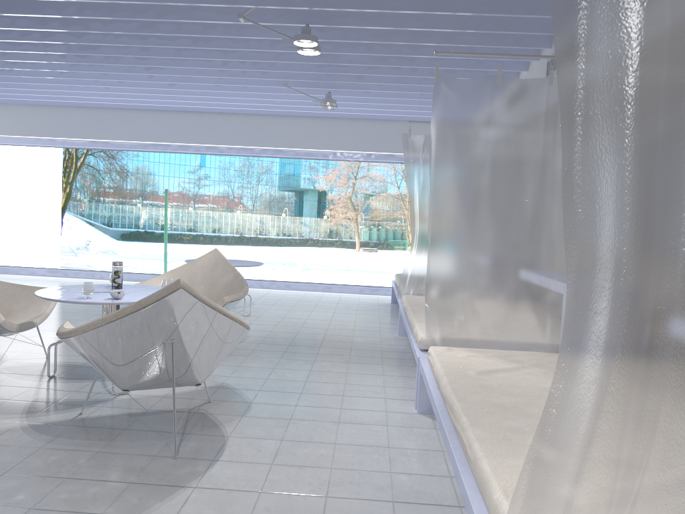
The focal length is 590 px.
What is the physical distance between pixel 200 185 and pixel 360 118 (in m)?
3.40

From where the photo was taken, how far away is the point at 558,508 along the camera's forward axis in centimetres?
109

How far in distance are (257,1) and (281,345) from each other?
2587mm

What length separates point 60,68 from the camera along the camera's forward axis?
6216mm

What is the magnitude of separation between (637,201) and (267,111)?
7.63m

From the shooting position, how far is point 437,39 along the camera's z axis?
4647mm

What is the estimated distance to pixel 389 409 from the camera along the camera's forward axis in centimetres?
332

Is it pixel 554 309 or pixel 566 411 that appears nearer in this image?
pixel 566 411

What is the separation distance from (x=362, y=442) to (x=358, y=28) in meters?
3.26

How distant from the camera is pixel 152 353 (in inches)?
103

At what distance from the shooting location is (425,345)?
3.44 metres

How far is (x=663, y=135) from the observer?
3.45 feet

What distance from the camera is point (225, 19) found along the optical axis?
437 centimetres

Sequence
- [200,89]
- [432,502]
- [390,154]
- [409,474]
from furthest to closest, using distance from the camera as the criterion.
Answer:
[390,154] > [200,89] > [409,474] > [432,502]

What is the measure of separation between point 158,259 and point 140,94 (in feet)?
11.4

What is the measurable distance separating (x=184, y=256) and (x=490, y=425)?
893 centimetres

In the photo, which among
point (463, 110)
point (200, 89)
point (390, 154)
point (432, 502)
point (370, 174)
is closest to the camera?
point (432, 502)

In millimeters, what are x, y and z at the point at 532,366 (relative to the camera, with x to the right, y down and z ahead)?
(884, 510, 2767)

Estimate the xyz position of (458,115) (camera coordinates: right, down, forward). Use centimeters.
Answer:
(63, -76, 321)

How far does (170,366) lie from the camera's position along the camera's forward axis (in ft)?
8.86

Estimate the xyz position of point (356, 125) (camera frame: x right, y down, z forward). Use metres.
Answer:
(0.20, -1.82, 8.20)

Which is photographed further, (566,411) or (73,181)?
(73,181)

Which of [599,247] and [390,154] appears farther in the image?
[390,154]
